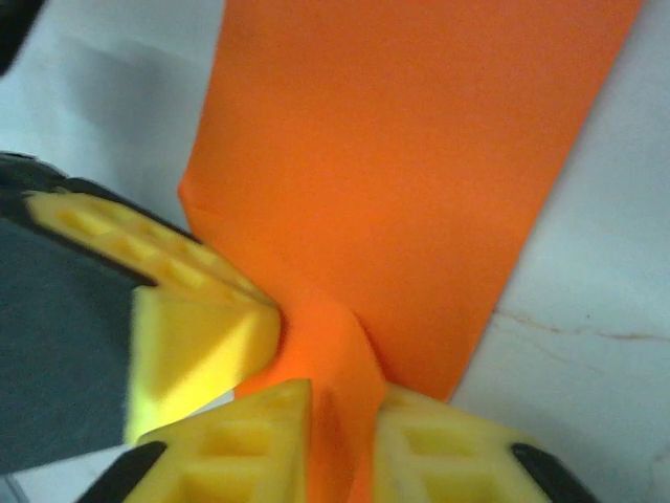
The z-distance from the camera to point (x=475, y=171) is 82 mm.
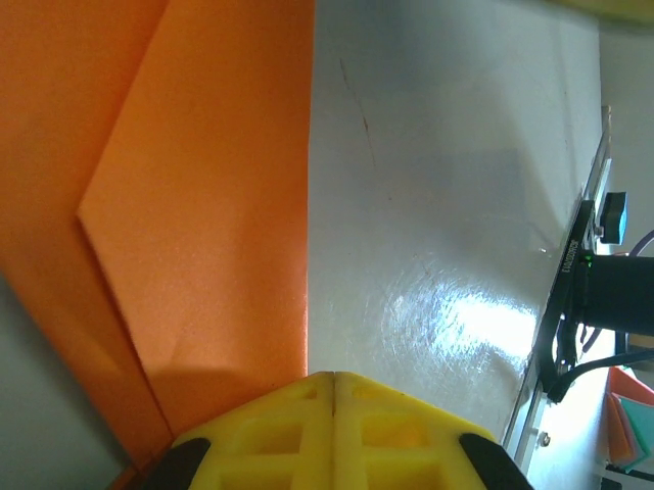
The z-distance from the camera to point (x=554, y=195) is 295 mm.
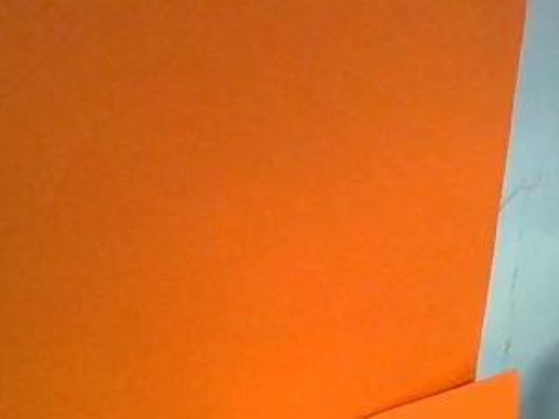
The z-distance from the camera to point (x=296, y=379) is 96 mm.
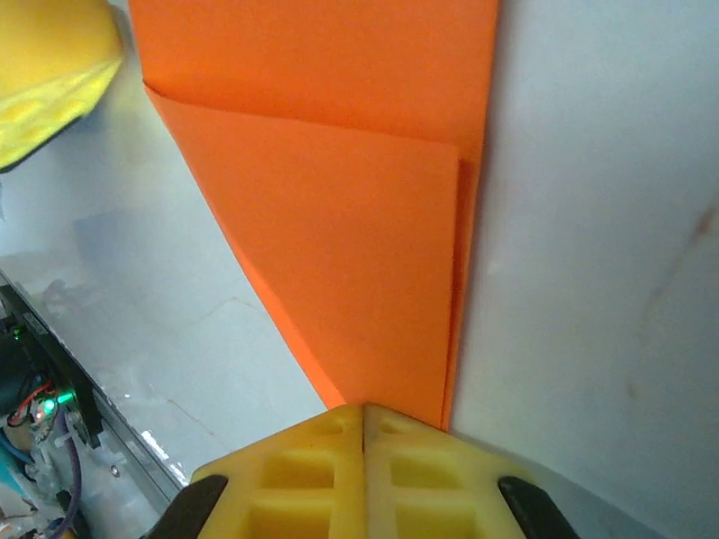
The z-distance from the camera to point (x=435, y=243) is 67 mm.
